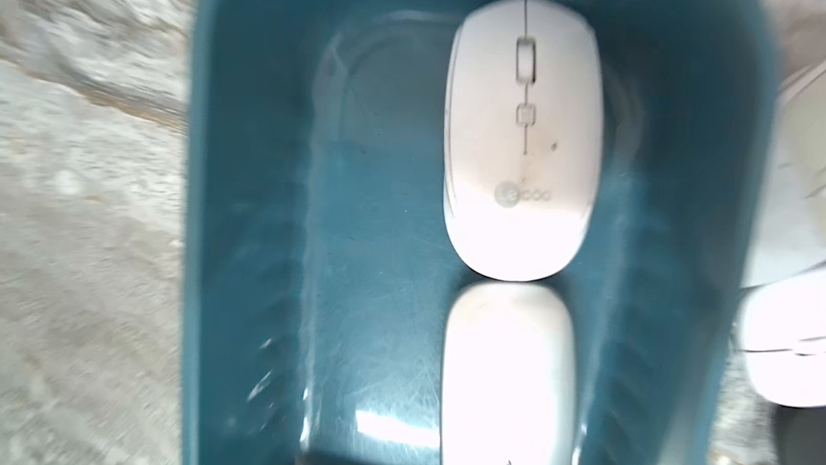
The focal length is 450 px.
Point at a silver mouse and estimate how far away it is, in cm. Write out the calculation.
Position in the image: (506, 402)
Opposite edges: (441, 406), (576, 410)
Size in pixels = √((576 − 441)² + (410 − 406)²) = 135 px
Real size ≈ 5.6 cm
Depth = focal length × real size ÷ size in pixels = 450 × 5.6 ÷ 135 = 18.7 cm
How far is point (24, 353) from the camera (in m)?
0.212
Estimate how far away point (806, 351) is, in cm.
18.7
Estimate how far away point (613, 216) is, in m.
0.194
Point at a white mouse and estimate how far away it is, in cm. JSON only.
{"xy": [525, 139], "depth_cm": 16.0}
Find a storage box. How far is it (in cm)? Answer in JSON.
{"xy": [230, 208], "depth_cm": 14.8}
